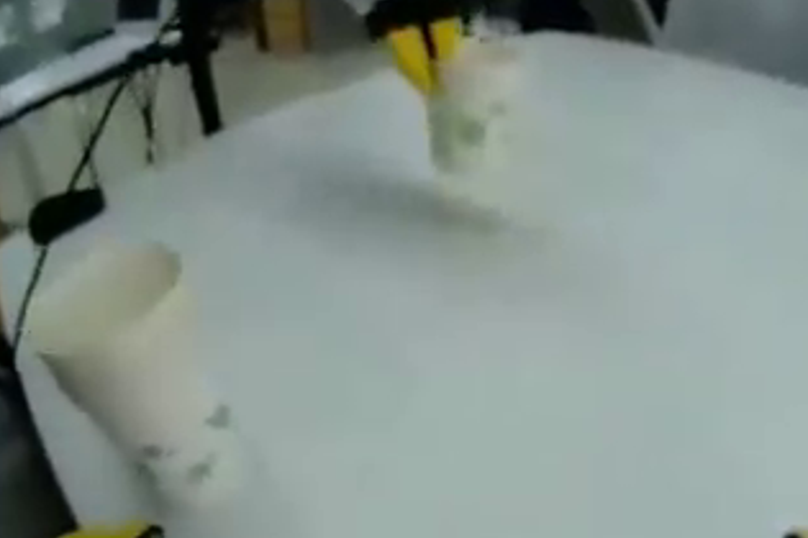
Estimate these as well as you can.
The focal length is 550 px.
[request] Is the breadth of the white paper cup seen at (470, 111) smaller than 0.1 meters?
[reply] yes
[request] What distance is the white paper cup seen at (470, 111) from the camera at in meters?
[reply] It's about 0.318 meters away.
